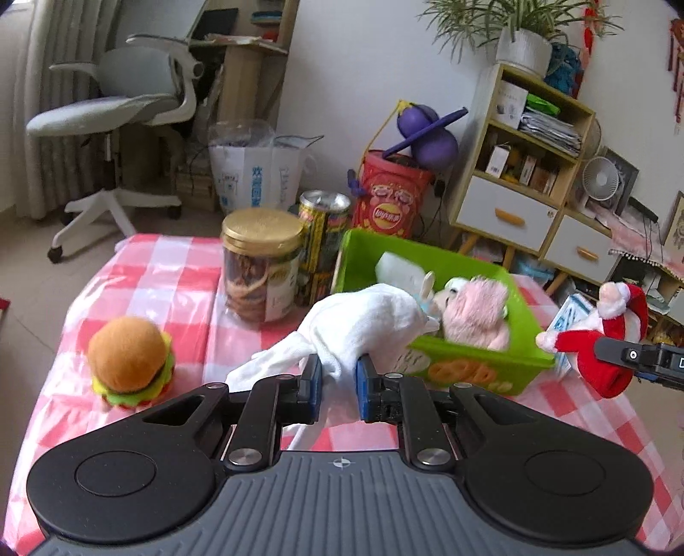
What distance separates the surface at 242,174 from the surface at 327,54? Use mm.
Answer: 641 mm
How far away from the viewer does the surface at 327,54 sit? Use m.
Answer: 1.056 m
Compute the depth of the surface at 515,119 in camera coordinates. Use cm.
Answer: 84.4 cm
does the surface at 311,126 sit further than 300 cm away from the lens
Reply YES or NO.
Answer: NO
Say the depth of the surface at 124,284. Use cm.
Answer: 34.4 cm
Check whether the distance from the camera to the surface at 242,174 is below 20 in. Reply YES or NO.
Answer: NO
